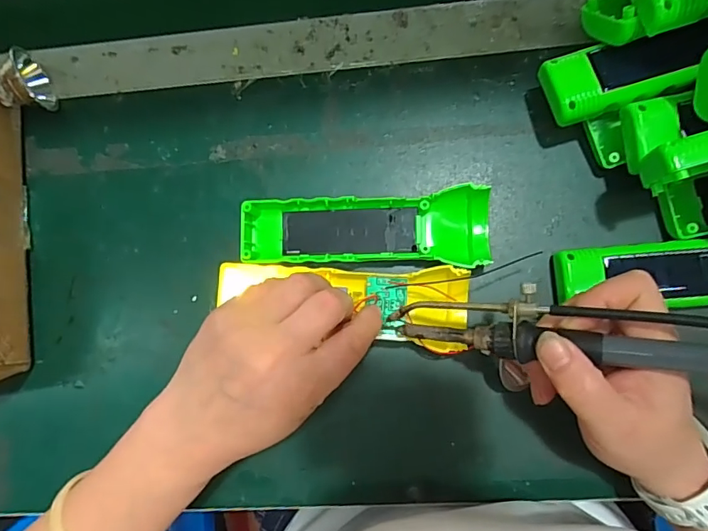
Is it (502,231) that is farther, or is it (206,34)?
(206,34)

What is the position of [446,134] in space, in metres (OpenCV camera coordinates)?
(0.064, -0.091, 0.335)

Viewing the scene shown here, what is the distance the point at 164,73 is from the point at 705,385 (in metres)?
0.427

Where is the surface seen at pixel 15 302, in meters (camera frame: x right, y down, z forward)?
(-0.232, 0.026, 0.330)

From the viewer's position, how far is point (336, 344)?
0.814 ft

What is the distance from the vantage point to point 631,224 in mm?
316

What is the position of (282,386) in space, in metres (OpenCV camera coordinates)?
(-0.033, 0.057, 0.226)

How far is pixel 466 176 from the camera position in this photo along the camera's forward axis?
1.080ft

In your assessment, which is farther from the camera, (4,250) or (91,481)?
(4,250)

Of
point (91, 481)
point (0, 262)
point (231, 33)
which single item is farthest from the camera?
point (231, 33)

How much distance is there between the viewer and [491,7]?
0.338m

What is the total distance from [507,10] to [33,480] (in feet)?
1.544

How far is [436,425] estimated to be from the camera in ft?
1.039

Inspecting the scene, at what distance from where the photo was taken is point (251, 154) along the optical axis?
1.133 feet

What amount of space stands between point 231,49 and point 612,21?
0.250m

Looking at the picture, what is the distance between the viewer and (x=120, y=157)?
354mm

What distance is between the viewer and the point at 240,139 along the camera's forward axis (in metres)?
0.348

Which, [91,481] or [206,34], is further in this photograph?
[206,34]

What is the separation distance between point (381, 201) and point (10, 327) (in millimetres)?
261

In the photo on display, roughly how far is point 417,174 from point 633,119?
132 mm

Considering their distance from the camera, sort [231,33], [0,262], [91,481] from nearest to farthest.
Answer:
[91,481] → [0,262] → [231,33]

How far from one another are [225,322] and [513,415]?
0.641ft

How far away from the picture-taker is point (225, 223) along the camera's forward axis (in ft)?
1.124
